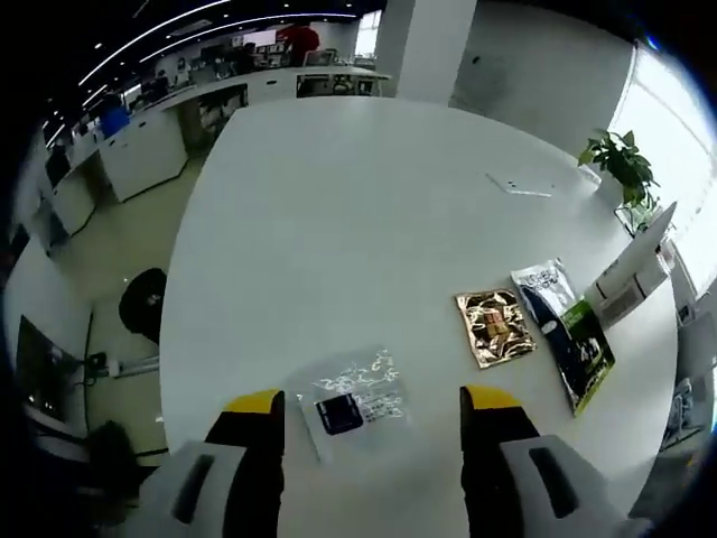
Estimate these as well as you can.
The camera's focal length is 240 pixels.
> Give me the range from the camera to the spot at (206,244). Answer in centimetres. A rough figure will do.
About 19 cm
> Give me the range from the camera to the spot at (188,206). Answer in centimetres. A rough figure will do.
About 22 cm
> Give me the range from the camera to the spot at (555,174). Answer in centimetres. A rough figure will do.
About 49 cm
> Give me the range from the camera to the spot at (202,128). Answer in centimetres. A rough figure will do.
About 183 cm
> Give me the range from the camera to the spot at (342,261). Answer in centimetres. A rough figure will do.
About 20 cm
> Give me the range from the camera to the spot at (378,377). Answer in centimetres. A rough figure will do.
About 15 cm
